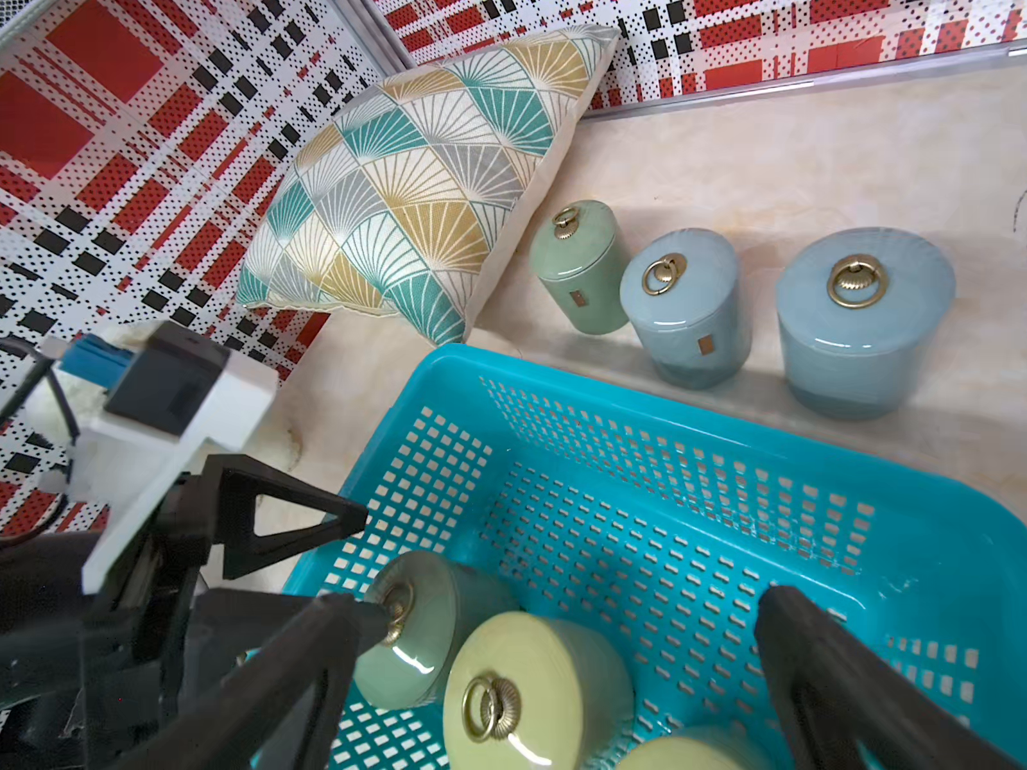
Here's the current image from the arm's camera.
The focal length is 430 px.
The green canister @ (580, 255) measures 7.5 cm across.
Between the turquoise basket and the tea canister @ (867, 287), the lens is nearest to the tea canister.
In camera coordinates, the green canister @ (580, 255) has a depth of 34.9 cm.
